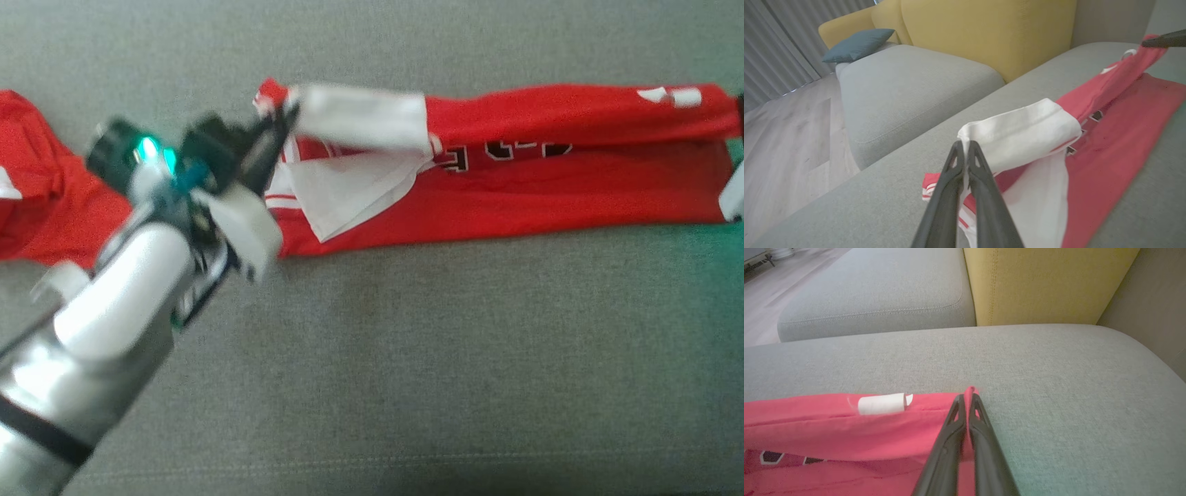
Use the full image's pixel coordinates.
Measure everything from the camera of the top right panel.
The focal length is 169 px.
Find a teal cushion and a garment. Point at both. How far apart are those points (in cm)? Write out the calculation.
Teal cushion: pixel (858, 43), depth: about 128.3 cm
Garment: pixel (1106, 155), depth: about 20.4 cm
Gap across the image: about 124.4 cm
Depth gap = 128.3 - 20.4 = 107.9 cm
Distance = sqrt(gap across the image^2 + depth gap^2) = sqrt(124.4^2 + 107.9^2) = 164.7 cm
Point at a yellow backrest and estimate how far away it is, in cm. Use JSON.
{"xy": [985, 31], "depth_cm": 62.0}
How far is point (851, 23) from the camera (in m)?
2.029
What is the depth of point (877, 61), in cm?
97.9
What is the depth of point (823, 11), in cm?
241.9
